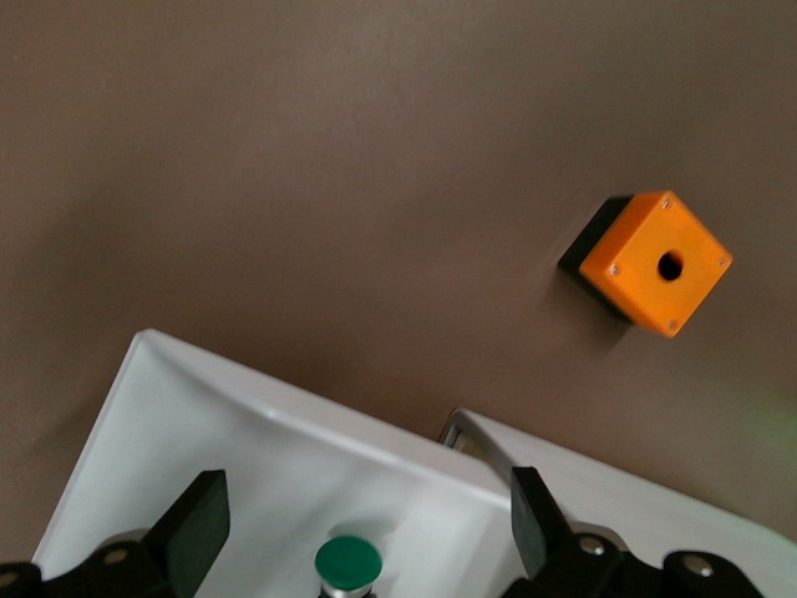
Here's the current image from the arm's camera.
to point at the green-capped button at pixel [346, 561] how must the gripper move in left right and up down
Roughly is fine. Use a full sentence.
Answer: To center the green-capped button at pixel [346, 561] on the tool axis, the gripper moves 20 mm left and 107 mm down.
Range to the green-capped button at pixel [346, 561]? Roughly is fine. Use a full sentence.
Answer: The distance between the lens and the green-capped button at pixel [346, 561] is 283 mm.
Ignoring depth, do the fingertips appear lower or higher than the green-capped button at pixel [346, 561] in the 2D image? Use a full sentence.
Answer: In the 2D image, the fingertips appear higher than the green-capped button at pixel [346, 561].
